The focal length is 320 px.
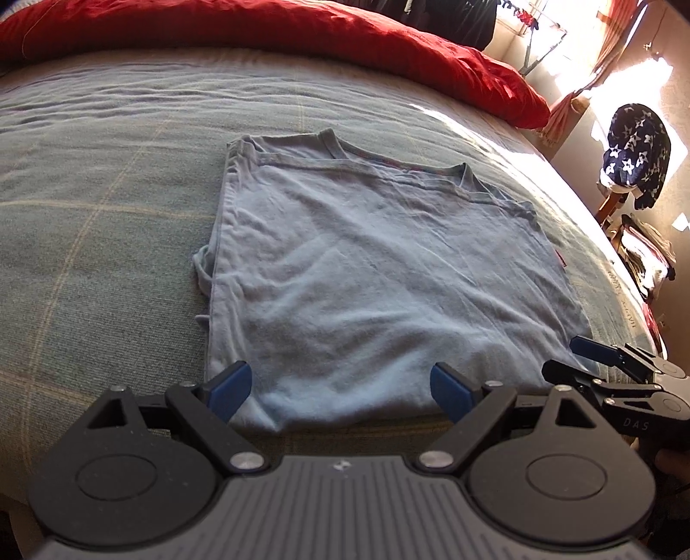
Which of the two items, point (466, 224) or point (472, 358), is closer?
point (472, 358)

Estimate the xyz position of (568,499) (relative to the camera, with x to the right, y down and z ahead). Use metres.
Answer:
(0.041, 0.038, 0.037)

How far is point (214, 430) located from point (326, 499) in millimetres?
36

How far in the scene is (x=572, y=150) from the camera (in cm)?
141.4

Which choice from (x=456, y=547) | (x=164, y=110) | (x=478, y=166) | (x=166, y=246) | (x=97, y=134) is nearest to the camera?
(x=456, y=547)

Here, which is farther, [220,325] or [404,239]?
[404,239]

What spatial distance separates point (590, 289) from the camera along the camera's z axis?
1.159ft

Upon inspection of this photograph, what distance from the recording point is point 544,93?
1.586m

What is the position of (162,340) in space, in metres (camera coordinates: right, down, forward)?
(-0.097, 0.028, 0.153)

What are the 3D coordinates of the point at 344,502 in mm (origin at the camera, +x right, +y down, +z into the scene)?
(0, 36, 46)

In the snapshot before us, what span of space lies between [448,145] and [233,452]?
1.638 feet

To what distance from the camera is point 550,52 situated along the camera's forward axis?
1428 mm

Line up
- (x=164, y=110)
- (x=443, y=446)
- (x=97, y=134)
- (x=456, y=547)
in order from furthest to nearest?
(x=164, y=110) > (x=97, y=134) > (x=443, y=446) > (x=456, y=547)

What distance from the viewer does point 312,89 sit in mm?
446

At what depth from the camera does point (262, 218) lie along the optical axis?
217 mm

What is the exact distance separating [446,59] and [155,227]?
818mm

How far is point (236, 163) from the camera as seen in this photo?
24.3cm

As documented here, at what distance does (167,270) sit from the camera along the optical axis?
179 mm

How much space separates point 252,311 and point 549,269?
30.8cm

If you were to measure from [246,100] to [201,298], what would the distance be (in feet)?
1.080

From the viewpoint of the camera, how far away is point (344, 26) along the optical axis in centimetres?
54.9

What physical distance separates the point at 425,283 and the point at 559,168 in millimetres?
1941

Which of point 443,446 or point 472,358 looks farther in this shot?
point 472,358
